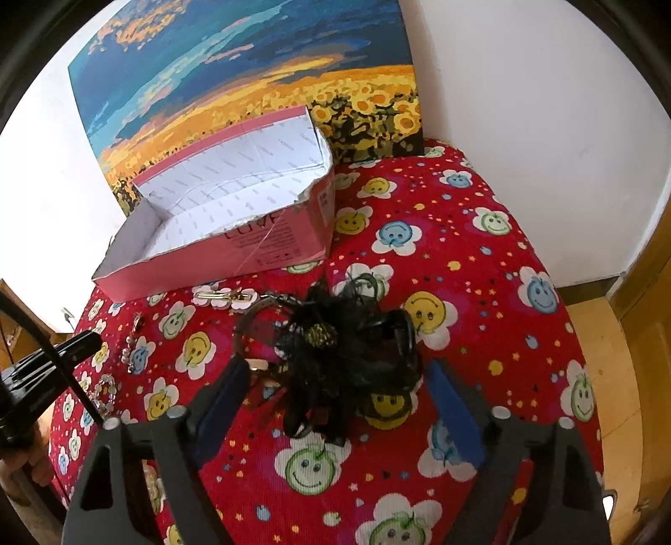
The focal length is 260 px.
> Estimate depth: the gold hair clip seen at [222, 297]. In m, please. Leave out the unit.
0.180
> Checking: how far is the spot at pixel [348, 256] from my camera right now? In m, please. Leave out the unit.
0.188
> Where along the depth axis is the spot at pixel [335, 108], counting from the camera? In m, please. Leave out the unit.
0.238
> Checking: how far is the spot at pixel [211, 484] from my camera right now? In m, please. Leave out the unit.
0.104
